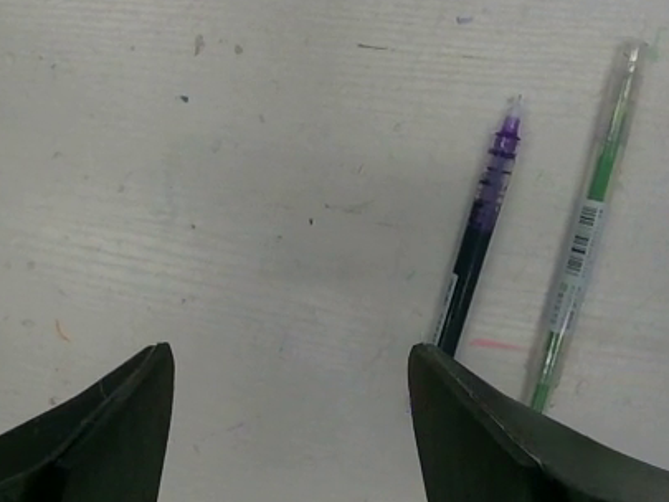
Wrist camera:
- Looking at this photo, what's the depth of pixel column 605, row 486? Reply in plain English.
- Seen from the camera, pixel column 605, row 486 lies at a depth of 7.2 cm.
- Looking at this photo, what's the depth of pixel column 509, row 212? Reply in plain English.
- Seen from the camera, pixel column 509, row 212 lies at a depth of 23.5 cm.
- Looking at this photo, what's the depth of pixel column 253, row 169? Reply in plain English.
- Seen from the camera, pixel column 253, row 169 lies at a depth of 24.2 cm.
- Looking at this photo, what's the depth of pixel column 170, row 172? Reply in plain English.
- Seen from the camera, pixel column 170, row 172 lies at a depth of 24.6 cm.
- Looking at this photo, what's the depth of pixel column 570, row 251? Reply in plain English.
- Seen from the camera, pixel column 570, row 251 lies at a depth of 23.0 cm.
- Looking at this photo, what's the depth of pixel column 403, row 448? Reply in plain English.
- Seen from the camera, pixel column 403, row 448 lies at a depth of 25.7 cm.
